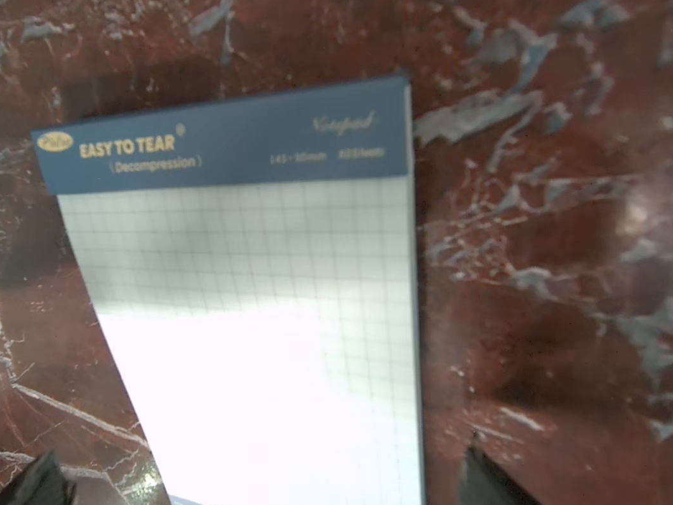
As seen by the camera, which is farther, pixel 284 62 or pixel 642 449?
pixel 642 449

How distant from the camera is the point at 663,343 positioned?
102mm

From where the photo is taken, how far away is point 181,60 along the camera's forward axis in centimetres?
9.5

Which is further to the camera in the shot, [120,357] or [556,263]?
[120,357]

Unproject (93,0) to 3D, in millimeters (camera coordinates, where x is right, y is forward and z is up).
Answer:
(-59, 93, 57)

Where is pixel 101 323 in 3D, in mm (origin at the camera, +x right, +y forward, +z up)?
(-78, 131, -22)

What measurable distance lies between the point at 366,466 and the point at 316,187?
8.0cm

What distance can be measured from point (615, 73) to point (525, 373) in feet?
0.207

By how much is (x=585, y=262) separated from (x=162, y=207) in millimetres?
93

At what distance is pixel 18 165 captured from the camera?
0.121 metres

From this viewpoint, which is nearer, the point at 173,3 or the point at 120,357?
the point at 173,3

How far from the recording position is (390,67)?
8.7 cm

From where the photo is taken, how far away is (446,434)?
0.127 m

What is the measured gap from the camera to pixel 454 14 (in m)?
0.081

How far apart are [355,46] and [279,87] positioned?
18 millimetres

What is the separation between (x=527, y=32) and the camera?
0.266 feet

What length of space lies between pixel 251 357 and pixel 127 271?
42 mm

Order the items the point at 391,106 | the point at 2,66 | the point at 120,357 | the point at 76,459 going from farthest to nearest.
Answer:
the point at 76,459 → the point at 120,357 → the point at 2,66 → the point at 391,106

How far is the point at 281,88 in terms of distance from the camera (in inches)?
3.68

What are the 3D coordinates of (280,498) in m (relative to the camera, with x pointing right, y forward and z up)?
(-0.020, 0.146, -0.076)

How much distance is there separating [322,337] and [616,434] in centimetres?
7.0

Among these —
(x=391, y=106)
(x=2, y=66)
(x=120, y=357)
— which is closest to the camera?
(x=391, y=106)

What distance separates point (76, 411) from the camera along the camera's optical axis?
175mm
